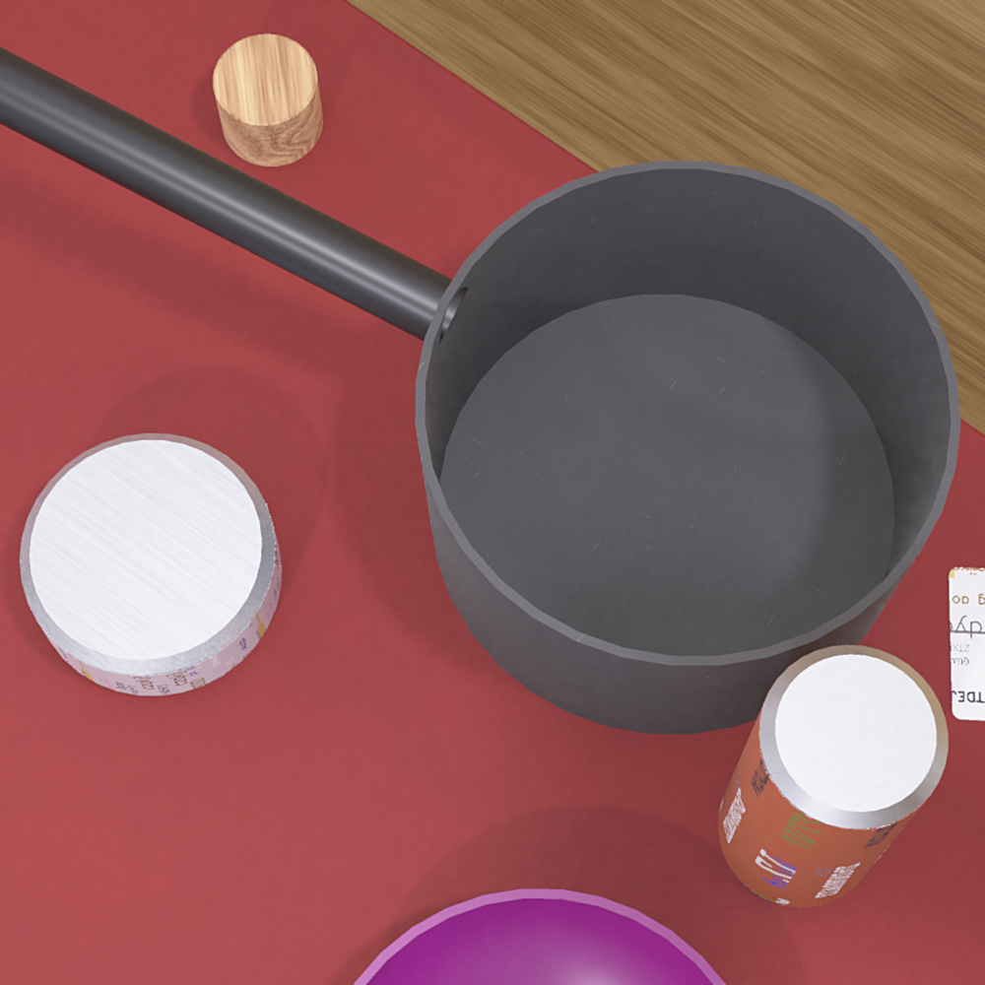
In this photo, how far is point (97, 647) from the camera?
760mm

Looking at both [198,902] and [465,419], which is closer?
[198,902]

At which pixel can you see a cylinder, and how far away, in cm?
(268, 99), 83.1 cm

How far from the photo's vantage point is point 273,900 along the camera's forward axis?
0.767 metres

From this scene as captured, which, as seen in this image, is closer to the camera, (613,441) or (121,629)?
(121,629)

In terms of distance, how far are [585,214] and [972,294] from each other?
418 mm

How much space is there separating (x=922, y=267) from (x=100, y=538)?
0.521 meters

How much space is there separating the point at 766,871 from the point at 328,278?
232 mm

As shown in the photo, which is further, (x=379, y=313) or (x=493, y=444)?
(x=493, y=444)

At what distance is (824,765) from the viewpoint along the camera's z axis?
64.6 cm

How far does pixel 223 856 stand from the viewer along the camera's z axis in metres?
0.772

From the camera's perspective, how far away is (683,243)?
2.627ft

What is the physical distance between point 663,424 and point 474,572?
0.132m

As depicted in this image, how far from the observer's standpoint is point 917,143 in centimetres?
105.6

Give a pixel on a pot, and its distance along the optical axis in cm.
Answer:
(623, 410), 82.2 cm

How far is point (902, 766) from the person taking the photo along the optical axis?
2.118 feet

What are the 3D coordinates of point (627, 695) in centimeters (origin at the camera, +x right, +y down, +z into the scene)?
(4.3, 6.5, 74.1)

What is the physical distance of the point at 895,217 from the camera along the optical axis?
112.3cm

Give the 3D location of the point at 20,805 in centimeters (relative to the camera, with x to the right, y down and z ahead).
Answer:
(-15.8, 10.5, 77.7)
